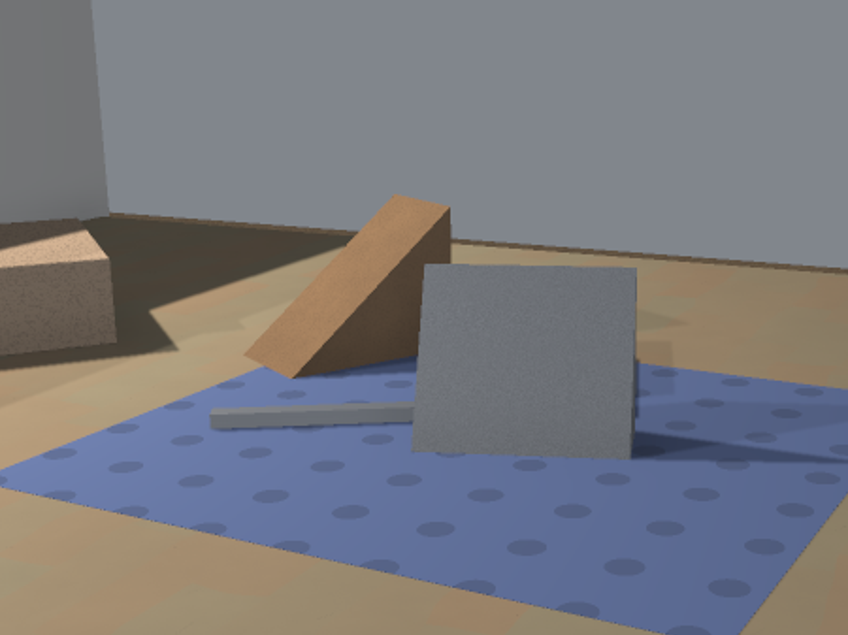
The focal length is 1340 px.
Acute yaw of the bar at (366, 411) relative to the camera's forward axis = 90 deg
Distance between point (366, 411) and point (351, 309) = 129 millimeters
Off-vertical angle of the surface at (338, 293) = 51 deg
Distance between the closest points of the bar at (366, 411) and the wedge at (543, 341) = 9 millimeters
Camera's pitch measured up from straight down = 76 deg
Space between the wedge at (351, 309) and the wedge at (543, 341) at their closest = 132 millimeters
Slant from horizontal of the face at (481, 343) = 63 deg
